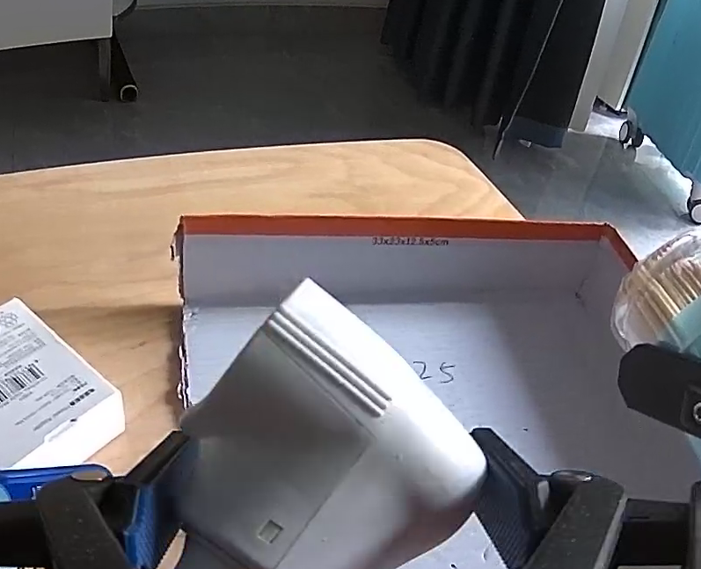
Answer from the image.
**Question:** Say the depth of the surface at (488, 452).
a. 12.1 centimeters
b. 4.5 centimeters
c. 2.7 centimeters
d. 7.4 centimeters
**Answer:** a

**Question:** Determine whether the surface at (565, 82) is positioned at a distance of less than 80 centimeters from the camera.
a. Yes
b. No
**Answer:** b

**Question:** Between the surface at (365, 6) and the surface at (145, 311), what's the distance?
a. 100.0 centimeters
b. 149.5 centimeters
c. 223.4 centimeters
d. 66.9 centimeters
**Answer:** b

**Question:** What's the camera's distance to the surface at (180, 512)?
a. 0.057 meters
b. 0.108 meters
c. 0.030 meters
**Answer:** b

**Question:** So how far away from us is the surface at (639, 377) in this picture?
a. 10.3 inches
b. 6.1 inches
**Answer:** b

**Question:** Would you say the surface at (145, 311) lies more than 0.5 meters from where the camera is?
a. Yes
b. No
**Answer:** b

